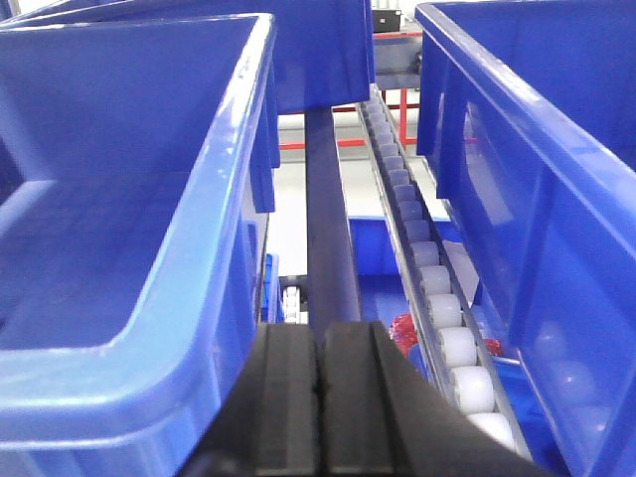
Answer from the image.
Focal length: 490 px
1. Not the pixel distance, the real one: how far is pixel x=564, y=30 from pixel x=208, y=36?
a. 1.458 m b. 0.358 m c. 0.722 m
b
2. Which is further into the scene, pixel x=70, y=28 or pixel x=435, y=21?
a. pixel x=435, y=21 b. pixel x=70, y=28
b
3. Need depth of pixel x=38, y=252 from the camera.
a. 0.216 m b. 0.959 m c. 0.456 m
c
4. Could you work out the distance between pixel x=435, y=21 and pixel x=38, y=252?
a. 0.409 m b. 0.587 m
a
5. pixel x=354, y=42 or pixel x=210, y=398 nearer to camera
a. pixel x=210, y=398 b. pixel x=354, y=42
a
6. Pixel x=564, y=30 — depth?
a. 0.500 m b. 0.279 m
a
7. Is pixel x=208, y=36 more distant from the camera than 0.22 m?
a. Yes b. No
a
